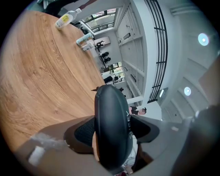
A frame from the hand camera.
farther from viewpoint pixel (99, 96) vs pixel (96, 47): Pixel (96, 47).
estimated depth of pixel (76, 81): 28 cm.
distance from camera to pixel (114, 42): 401 cm.
sensor-to-pixel (142, 54) distance: 205 cm.
pixel (151, 90) distance to camera: 254 cm.
viewer distance to pixel (147, 87): 244 cm.
